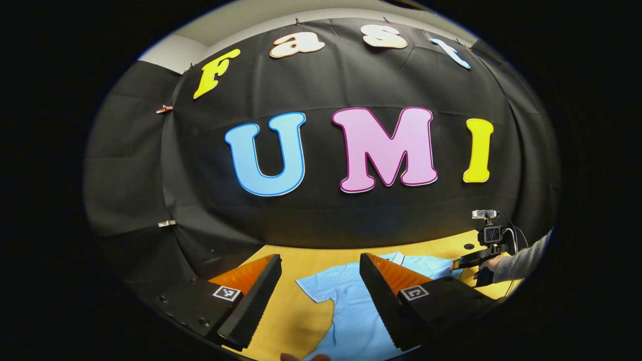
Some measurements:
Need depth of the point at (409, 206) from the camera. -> Approx. 53.7 cm
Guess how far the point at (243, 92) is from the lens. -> Approx. 51.4 cm
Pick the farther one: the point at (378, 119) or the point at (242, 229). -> The point at (242, 229)
